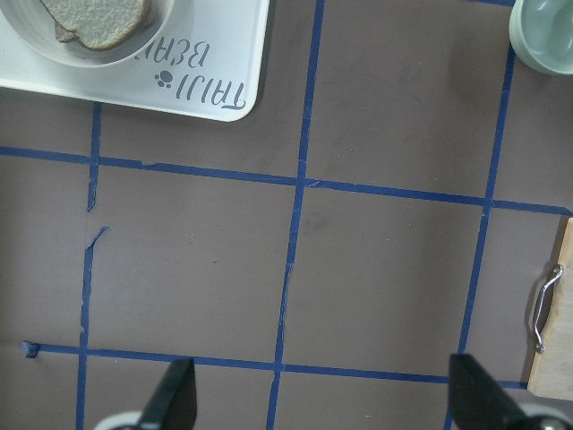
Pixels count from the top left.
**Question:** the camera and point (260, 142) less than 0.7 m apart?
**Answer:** Yes

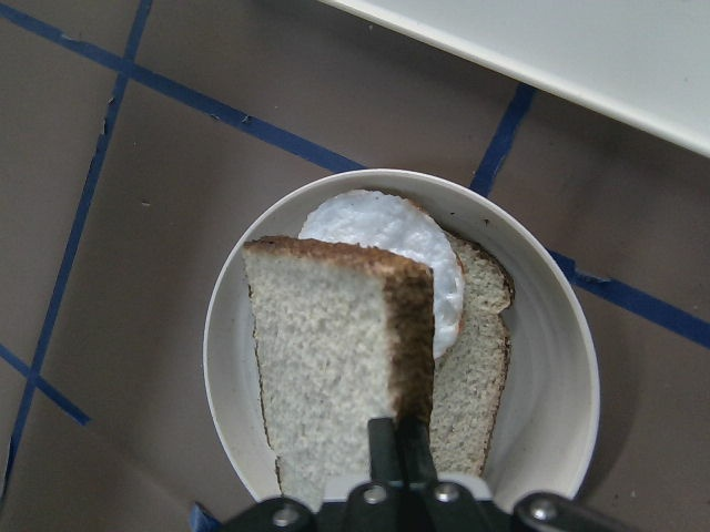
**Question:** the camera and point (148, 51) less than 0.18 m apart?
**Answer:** No

